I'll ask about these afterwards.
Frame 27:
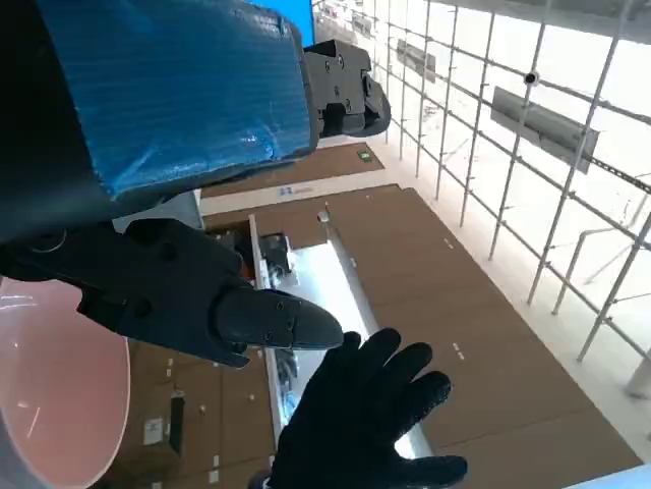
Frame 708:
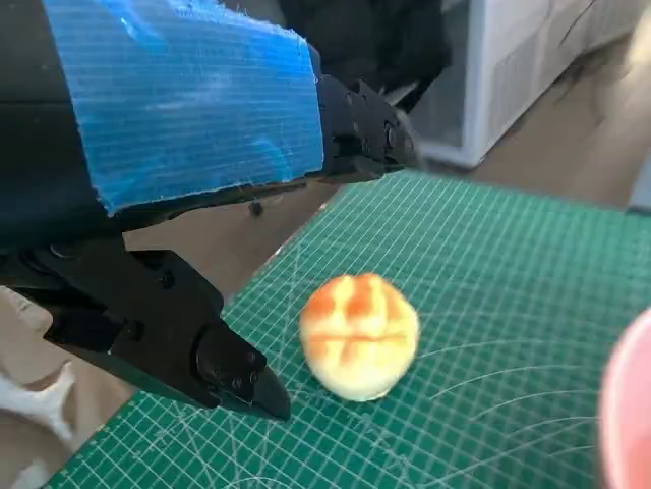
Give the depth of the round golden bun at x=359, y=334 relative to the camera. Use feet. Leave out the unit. 0.8
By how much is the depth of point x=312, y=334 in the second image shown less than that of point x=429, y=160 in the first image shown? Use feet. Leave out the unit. 13.9
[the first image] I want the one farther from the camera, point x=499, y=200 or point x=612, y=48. point x=499, y=200
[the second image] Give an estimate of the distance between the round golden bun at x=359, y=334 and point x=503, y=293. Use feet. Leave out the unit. 0.4
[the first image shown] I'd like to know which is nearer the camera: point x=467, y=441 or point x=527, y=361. point x=467, y=441
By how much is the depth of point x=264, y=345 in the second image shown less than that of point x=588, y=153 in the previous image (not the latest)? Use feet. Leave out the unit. 7.3
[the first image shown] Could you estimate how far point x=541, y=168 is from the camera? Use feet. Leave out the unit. 9.8
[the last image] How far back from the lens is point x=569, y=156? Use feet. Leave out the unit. 4.8
